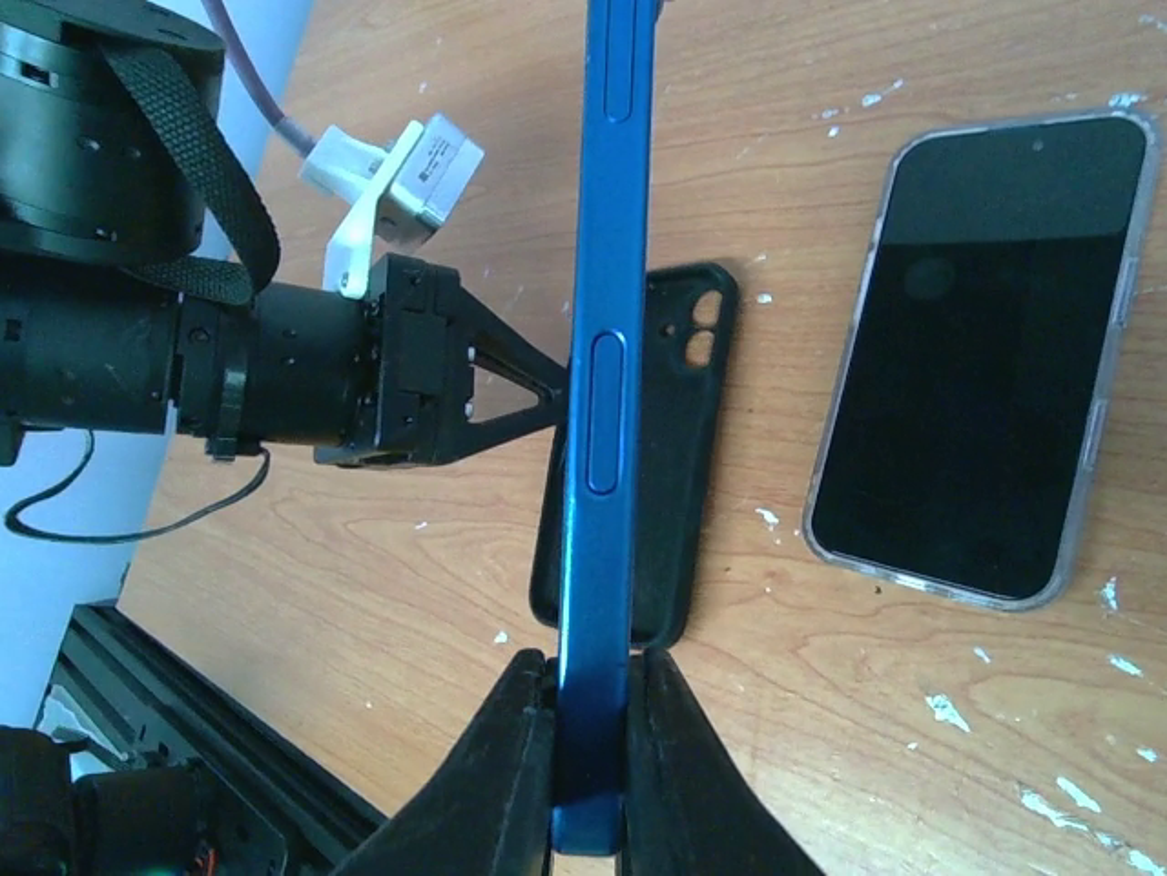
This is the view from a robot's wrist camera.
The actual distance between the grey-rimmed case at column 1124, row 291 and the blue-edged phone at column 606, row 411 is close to 0.195 metres.
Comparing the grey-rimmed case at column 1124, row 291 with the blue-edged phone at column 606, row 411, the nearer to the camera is the blue-edged phone.
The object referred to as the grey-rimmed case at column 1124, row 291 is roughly 0.152 metres long.
